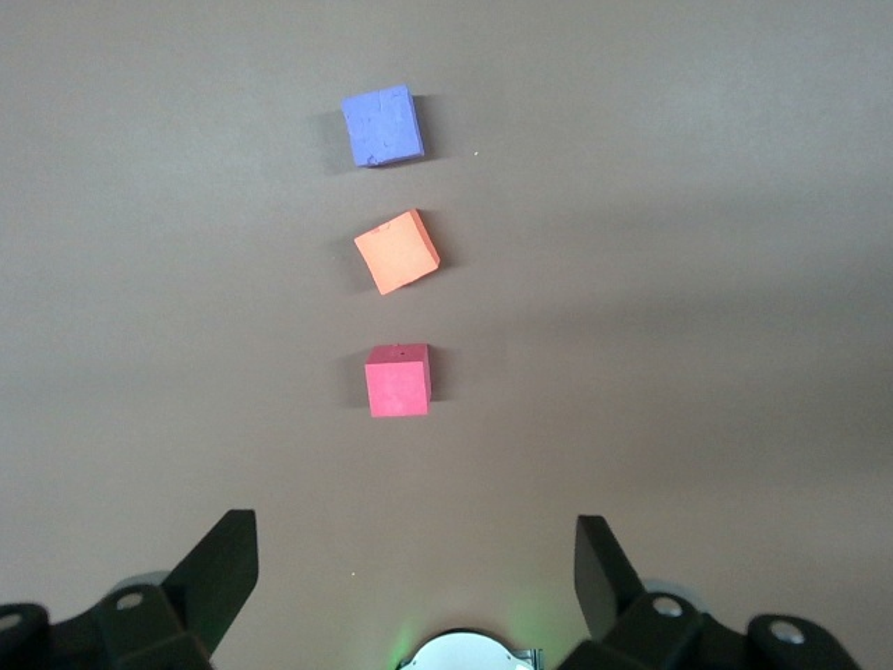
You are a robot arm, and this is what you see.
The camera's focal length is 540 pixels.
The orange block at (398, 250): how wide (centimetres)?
6.4 centimetres

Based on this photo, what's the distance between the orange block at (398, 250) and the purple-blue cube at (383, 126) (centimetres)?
11.3 centimetres

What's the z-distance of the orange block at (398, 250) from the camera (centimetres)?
52.6 centimetres

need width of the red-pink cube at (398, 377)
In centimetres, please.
6.4 centimetres

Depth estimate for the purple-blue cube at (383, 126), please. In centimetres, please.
48.5 centimetres

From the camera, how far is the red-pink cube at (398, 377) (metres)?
0.556 metres

